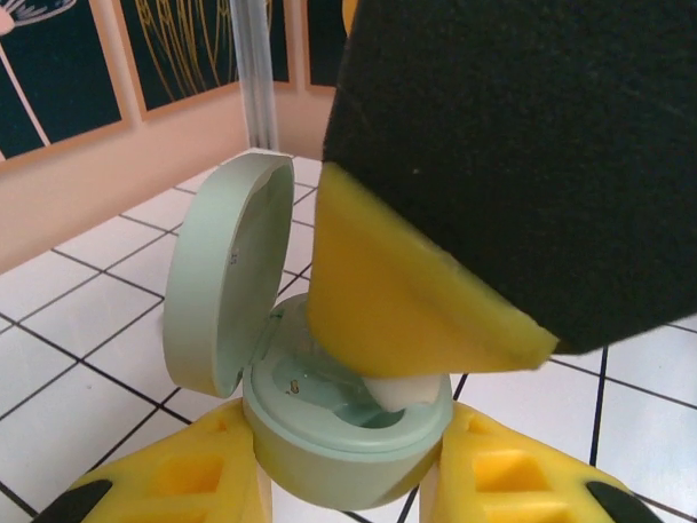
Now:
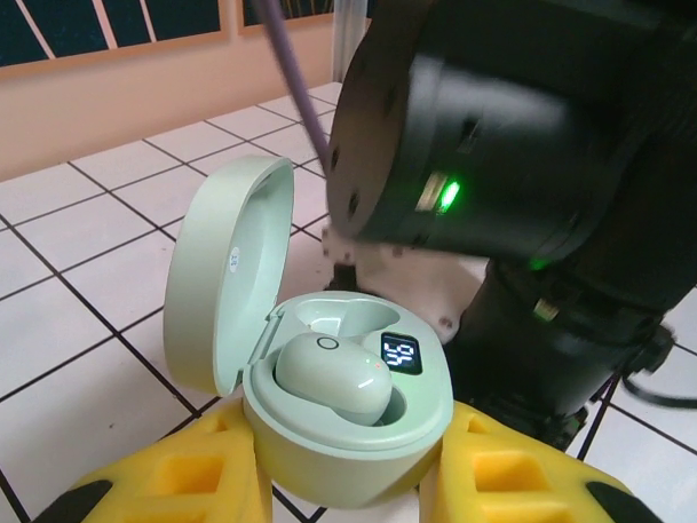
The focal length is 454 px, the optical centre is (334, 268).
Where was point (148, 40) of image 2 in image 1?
[40, 145]
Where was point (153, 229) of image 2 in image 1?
[74, 363]
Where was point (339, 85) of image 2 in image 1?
[258, 149]
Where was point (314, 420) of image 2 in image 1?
moved
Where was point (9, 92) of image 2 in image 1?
out of view
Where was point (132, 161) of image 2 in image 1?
[41, 280]
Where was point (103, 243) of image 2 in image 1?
[14, 394]
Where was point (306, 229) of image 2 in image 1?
hidden
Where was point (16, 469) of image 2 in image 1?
out of view
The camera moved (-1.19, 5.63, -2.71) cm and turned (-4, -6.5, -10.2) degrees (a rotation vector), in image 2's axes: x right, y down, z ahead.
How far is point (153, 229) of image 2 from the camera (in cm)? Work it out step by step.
Same point in image 1: (74, 363)
Lens distortion: small
Without the rotation = (74, 363) rotated by (4, 6.5, 10.2) degrees = (131, 286)
Shift in y = 286 - 229 = 57 px
Pixels from centre = 286 - 268 = 18 px
Depth = (focal length * move down - pixels from centre * move ahead) / shift = (454 * 5.63 - 18 * (-2.71)) / 57 = (2556.02 - (-48.78)) / 57 = 2604.8 / 57 = 45.7 cm
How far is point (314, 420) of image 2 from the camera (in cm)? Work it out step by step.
Same point in image 1: it moved, so can't triangulate
Depth ≈ 7.2 cm
